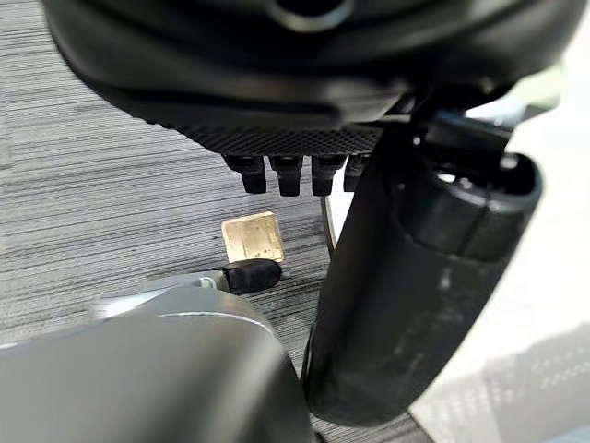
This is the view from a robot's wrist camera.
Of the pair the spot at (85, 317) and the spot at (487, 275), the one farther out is the spot at (85, 317).
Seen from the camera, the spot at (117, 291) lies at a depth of 55.3cm.
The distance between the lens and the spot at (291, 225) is 62.7cm.
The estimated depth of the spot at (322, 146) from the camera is 7.9cm.
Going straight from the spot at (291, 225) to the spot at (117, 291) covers 37.2cm.
